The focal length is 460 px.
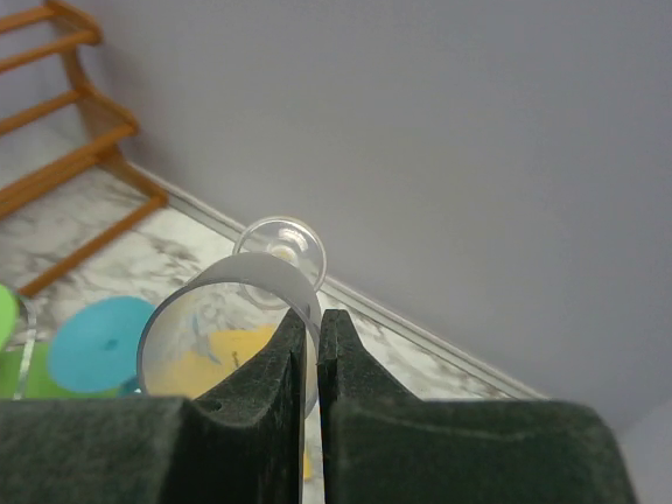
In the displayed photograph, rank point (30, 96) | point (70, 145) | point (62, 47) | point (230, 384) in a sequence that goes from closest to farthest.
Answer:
point (230, 384), point (62, 47), point (30, 96), point (70, 145)

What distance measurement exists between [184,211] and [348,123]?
1.319 ft

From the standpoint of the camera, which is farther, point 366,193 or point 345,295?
point 345,295

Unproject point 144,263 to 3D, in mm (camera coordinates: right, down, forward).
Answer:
(-318, 19, 761)

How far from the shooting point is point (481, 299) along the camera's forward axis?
2.177 feet

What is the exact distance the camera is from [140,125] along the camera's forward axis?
0.81m

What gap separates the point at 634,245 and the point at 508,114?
7.94 inches

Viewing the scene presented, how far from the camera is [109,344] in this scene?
31.3 cm

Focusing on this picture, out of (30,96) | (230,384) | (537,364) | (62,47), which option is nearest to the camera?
(230,384)

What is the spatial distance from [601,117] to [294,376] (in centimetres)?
45.5

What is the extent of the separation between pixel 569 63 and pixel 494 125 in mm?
94

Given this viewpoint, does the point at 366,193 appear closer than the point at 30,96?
Yes

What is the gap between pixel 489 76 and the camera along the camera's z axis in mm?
461

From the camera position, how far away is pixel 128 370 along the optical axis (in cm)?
29.5

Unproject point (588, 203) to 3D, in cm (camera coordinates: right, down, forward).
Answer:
(27.4, -5.2, 49.3)

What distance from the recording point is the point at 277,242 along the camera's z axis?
1.070ft

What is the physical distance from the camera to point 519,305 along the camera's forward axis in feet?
2.08

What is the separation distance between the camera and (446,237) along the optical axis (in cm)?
62.5

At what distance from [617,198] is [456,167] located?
173 mm

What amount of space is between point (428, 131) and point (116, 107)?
1.662 ft

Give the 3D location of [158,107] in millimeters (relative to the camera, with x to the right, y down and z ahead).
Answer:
(-292, -236, 755)

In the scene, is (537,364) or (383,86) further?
(537,364)

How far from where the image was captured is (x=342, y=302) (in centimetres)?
77.2
